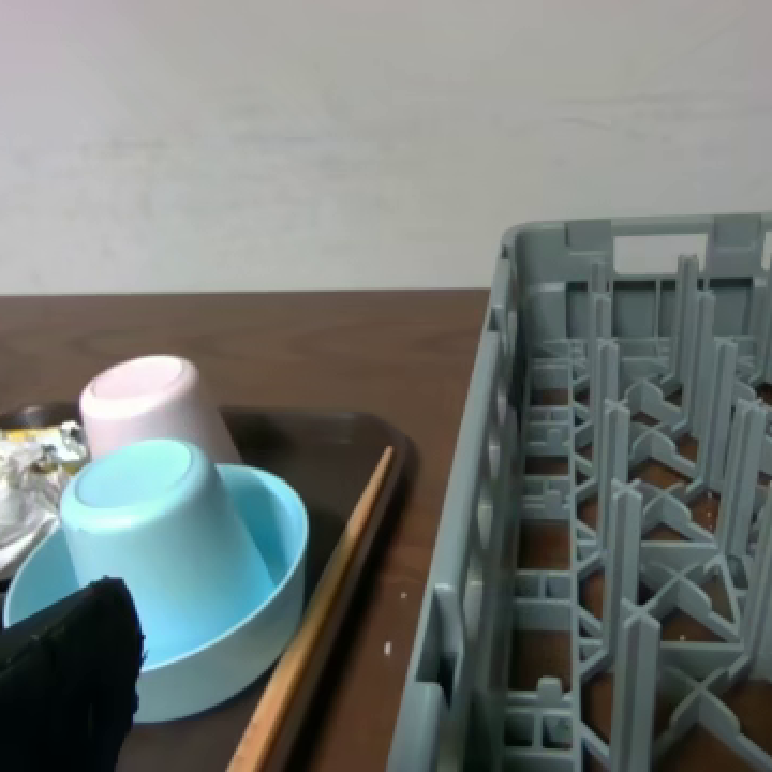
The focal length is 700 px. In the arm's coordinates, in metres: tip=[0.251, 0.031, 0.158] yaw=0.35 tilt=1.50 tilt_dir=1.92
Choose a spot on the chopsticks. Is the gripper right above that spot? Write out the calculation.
Chopsticks: at (335, 580)
Going straight down, the gripper lands: below the image
Error right in the image ≈ -0.073 m
Error up in the image ≈ 0.159 m
Image right, in the arm's axes = (cos(yaw), sin(yaw)) = (cos(0.35), sin(0.35)) = (0.939, 0.343)
Image up, in the arm's axes = (-sin(yaw), cos(yaw)) = (-0.343, 0.939)
Move = error right × image right + error up × image up = -0.073 × (0.939, 0.343) + 0.159 × (-0.343, 0.939) = (-0.123, 0.124) m
New position = tip + move = (0.251, 0.031) + (-0.123, 0.124) = (0.128, 0.155) m
Length of the move = √((-0.123)² + 0.124²) = 0.175 m
Lined up (within 0.02 m)? 0.175 ≥ 0.02, so no
